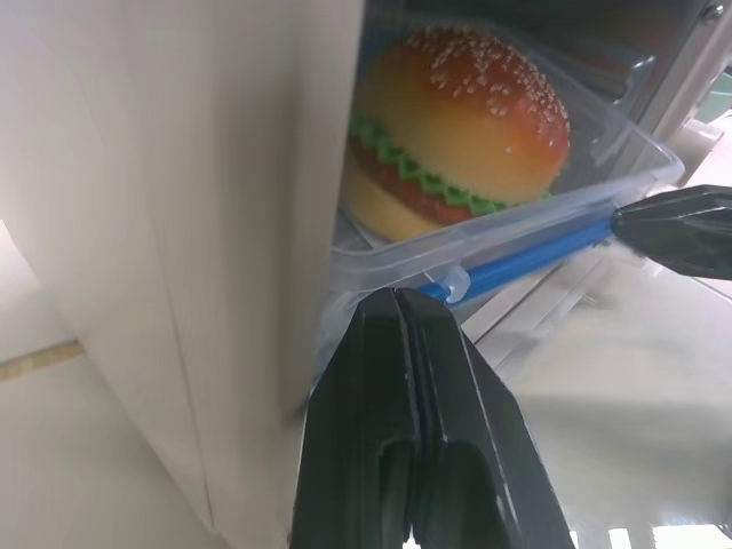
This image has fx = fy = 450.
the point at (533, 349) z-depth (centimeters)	22.0
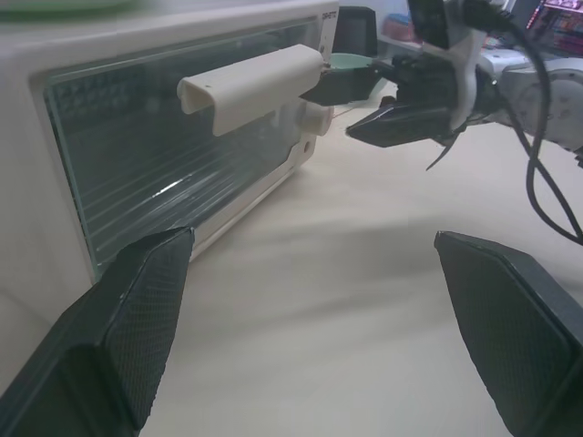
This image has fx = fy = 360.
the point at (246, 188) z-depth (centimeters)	31.3
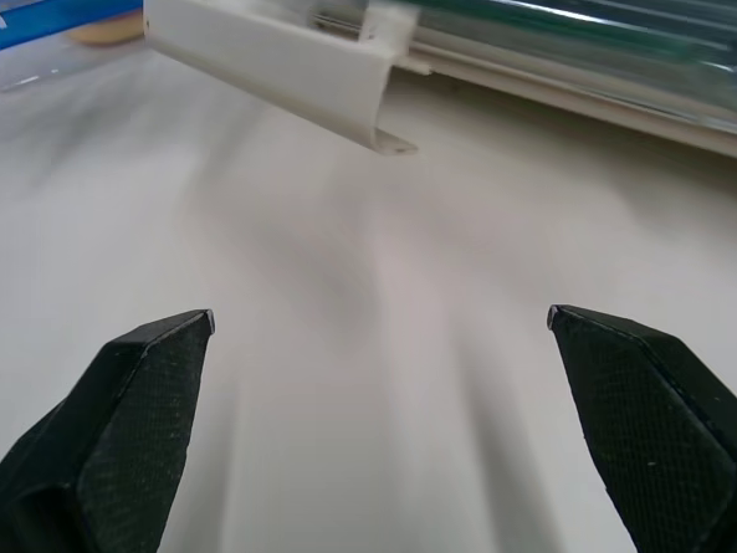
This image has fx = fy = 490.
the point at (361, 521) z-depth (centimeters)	12.7
